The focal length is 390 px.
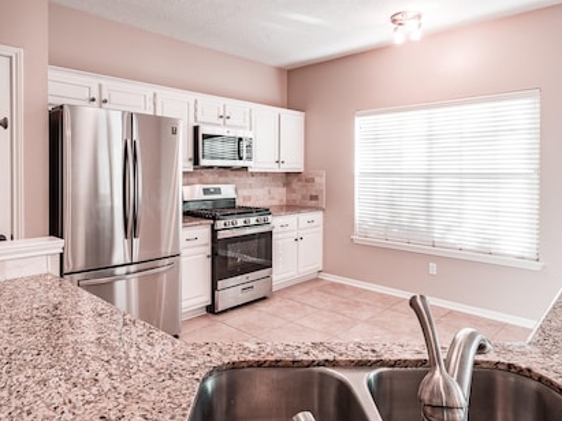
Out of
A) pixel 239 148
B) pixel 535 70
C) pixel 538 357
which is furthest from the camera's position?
pixel 239 148

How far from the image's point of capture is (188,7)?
10.3 ft

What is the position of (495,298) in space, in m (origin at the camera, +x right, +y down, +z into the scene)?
(1.96, 0.79, 3.76)

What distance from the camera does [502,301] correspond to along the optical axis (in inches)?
146

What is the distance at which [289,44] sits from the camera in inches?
161

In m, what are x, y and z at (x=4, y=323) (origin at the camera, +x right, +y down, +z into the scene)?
(-0.86, 0.35, 1.20)

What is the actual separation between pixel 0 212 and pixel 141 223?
2.95 ft

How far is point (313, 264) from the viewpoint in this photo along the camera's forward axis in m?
4.87

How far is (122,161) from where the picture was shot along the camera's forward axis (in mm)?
2750

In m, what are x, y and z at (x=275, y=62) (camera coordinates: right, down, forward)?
(-0.08, -1.88, 4.78)

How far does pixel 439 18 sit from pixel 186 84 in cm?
253

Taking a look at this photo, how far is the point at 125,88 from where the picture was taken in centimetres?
323

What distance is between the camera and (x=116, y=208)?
2.73m

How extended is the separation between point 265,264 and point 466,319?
1.96 m

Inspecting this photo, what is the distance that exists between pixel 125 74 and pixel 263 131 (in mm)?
1631

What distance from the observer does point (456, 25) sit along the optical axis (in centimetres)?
364

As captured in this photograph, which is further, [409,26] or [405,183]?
[405,183]

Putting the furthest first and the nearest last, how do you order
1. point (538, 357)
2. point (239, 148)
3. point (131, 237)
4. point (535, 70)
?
point (239, 148)
point (535, 70)
point (131, 237)
point (538, 357)

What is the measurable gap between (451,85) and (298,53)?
170 centimetres

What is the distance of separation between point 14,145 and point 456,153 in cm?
370

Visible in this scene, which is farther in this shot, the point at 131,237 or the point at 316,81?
the point at 316,81

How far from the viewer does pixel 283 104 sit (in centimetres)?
518
